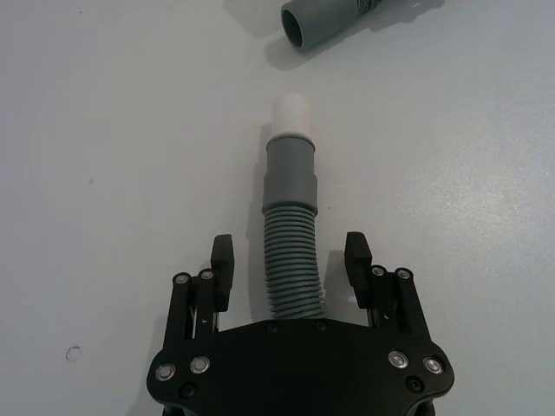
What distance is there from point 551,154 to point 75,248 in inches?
10.30

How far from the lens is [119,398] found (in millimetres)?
133

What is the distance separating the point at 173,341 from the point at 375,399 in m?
0.063

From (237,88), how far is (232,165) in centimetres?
5.6

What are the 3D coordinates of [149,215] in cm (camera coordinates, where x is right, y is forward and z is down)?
(-6.2, 16.7, 0.3)

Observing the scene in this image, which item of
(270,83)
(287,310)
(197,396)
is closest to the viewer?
(197,396)

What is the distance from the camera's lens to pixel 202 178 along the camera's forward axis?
0.586 ft

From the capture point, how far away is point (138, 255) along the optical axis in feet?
0.520

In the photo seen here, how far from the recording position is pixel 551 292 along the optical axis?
161 millimetres

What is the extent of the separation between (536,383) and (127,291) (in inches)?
7.09

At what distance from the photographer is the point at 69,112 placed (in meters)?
0.191

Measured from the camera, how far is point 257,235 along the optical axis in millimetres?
168

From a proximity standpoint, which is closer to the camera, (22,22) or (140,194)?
(140,194)

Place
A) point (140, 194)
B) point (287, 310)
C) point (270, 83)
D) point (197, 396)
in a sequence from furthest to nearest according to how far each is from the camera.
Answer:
point (270, 83) > point (140, 194) > point (287, 310) > point (197, 396)

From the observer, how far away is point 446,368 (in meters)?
0.093

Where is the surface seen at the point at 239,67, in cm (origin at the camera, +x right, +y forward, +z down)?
(-2.4, 21.7, -9.1)

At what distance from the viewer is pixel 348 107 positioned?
0.675 feet

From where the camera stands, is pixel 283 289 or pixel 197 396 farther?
pixel 283 289

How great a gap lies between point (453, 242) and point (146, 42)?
220mm

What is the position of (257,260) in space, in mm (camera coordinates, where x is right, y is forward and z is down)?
(-9, 162, 24)

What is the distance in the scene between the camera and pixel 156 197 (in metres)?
0.172

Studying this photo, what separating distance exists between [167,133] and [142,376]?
12.2cm

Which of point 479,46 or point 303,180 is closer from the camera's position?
point 303,180
